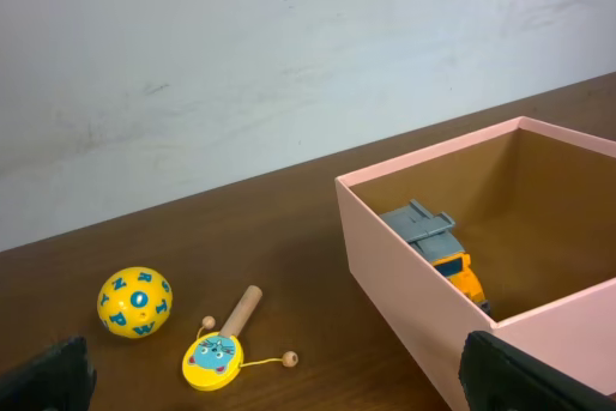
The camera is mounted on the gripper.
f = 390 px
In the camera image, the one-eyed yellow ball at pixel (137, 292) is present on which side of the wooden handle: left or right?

Left.

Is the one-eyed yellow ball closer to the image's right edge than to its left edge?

No.

